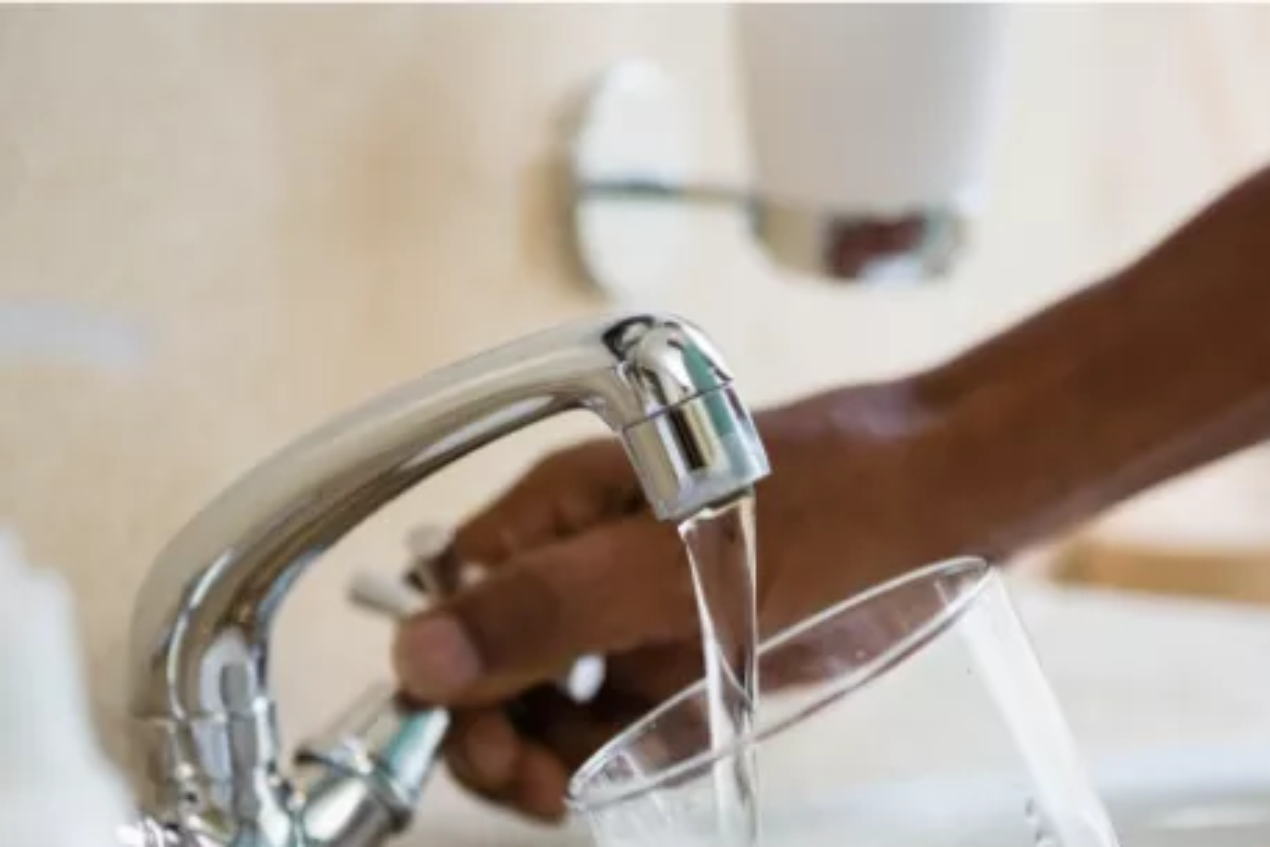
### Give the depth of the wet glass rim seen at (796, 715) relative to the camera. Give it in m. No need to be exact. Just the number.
0.48

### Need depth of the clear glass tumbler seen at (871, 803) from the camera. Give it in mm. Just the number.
520

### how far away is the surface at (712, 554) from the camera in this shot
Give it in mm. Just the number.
501

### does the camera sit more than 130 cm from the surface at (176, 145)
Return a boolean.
false

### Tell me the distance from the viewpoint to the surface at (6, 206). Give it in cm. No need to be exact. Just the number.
54

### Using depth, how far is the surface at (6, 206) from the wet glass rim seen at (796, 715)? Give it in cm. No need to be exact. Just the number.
19

